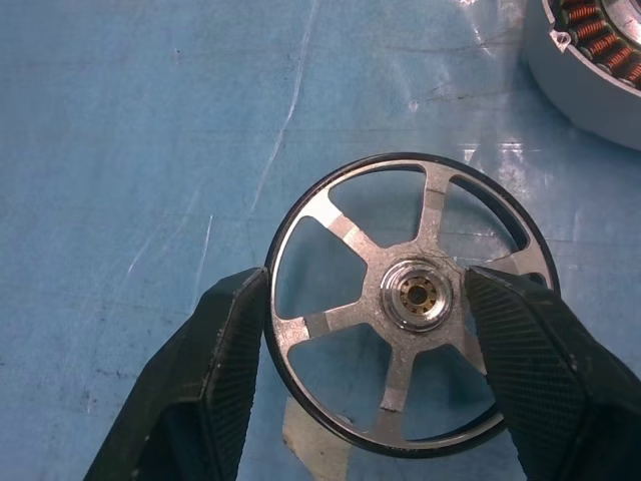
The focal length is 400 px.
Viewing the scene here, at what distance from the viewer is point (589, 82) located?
10.8 cm

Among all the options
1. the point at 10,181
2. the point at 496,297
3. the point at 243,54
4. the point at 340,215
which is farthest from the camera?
the point at 10,181

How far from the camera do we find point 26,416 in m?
0.168

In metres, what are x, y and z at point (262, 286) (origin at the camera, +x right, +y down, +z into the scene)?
(-0.014, 0.010, 0.096)

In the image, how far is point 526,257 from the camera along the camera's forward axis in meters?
0.112

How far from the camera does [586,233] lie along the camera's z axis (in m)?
0.121

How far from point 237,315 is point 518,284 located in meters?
0.059

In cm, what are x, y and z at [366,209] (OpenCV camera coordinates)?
(1.6, -1.3, 14.1)

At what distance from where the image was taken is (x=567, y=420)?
2.47 inches

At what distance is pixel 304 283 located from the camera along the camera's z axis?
0.142 metres

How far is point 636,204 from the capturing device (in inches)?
4.69

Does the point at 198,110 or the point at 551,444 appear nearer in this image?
the point at 551,444

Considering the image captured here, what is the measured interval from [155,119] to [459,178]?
5.39 inches

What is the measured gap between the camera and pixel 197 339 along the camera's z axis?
0.071 meters

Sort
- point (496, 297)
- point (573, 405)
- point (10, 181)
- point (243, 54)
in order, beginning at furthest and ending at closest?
point (10, 181) > point (243, 54) > point (496, 297) > point (573, 405)

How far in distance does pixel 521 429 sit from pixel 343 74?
0.134 meters

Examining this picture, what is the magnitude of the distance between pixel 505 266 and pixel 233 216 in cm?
10.0

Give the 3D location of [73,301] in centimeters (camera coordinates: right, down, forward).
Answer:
(-11.0, 2.4, 17.2)

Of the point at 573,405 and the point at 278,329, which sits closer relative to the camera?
the point at 573,405

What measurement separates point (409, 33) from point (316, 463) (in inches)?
6.34

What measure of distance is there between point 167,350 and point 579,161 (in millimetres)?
133

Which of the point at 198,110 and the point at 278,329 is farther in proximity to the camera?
the point at 198,110

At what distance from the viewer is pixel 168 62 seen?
18.2cm
